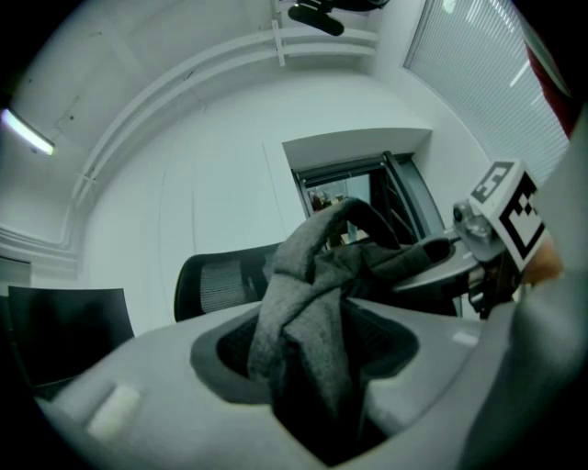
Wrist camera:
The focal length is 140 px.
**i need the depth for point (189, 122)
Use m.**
Approximately 0.853 meters.

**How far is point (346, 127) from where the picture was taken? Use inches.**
Approximately 26.0 inches.

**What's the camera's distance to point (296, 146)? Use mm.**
Approximately 698 millimeters.

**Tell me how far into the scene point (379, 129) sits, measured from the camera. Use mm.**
Approximately 660 millimeters.

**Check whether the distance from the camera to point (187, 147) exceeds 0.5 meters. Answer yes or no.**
Yes.

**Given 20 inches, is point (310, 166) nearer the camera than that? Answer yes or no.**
No.

